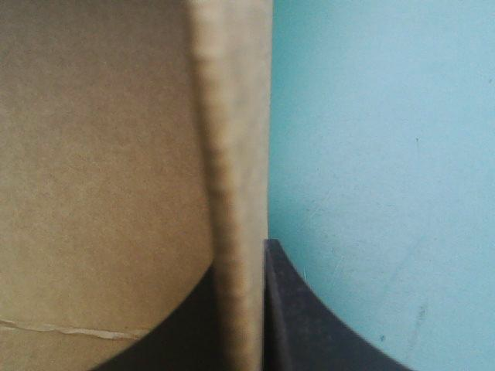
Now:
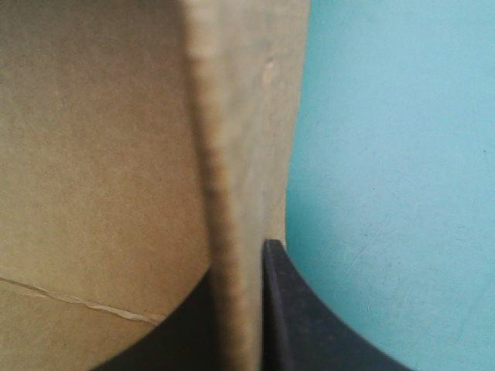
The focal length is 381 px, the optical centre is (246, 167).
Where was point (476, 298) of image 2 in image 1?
[399, 268]
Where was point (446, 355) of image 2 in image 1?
[370, 317]
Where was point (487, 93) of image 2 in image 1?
[424, 87]
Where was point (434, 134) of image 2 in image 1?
[374, 123]
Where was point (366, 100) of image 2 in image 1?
[318, 91]
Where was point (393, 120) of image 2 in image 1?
[340, 109]
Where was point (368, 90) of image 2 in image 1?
[320, 81]
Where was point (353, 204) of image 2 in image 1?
[299, 183]
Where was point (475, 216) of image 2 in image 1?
[404, 196]
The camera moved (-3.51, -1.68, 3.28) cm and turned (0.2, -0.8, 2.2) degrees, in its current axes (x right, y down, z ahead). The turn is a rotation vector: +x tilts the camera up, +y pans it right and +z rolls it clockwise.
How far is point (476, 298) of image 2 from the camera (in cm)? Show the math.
In image 1: (399, 268)
Lens distortion: small
Without the rotation = (399, 268) rotated by (-0.2, 0.8, -2.2) degrees = (409, 264)
Disparity in x = 409 - 476 = -67 px
Pixels from centre = 409 - 246 = 163 px
Depth = (focal length * move right - pixels from centre * move ahead) / disparity = (381 * (-3.51) - 163 * 3.28) / (-67) = (-1337.31 - 534.64) / (-67) = -1871.95 / (-67) = 27.9 cm
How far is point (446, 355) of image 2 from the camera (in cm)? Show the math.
In image 1: (370, 317)
Lens distortion: small
Without the rotation = (370, 317) rotated by (-0.2, 0.8, -2.2) degrees = (382, 314)
Disparity in x = 382 - 446 = -64 px
Pixels from centre = 382 - 246 = 136 px
Depth = (focal length * move right - pixels from centre * move ahead) / disparity = (381 * (-3.51) - 136 * 3.28) / (-64) = (-1337.31 - 446.08) / (-64) = -1783.39 / (-64) = 27.9 cm
